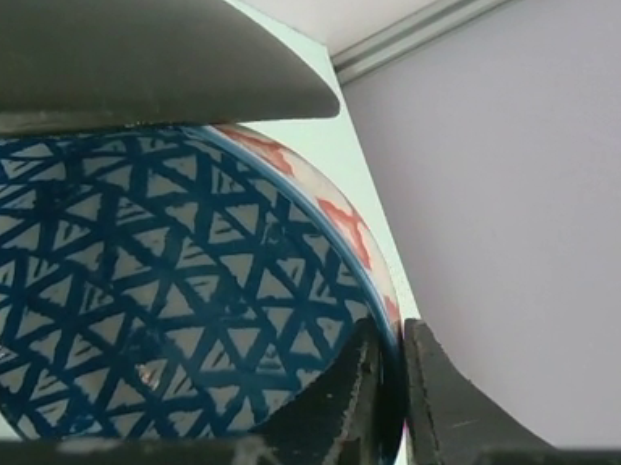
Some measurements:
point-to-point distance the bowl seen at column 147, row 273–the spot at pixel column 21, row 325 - 1.5 inches
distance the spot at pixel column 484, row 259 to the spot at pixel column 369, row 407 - 22.3 inches
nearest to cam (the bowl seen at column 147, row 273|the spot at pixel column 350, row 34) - the bowl seen at column 147, row 273
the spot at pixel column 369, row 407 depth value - 3.9 inches
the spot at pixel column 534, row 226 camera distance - 24.3 inches
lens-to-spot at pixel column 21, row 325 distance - 7.5 inches
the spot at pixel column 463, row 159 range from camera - 25.6 inches
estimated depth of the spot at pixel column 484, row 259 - 25.3 inches
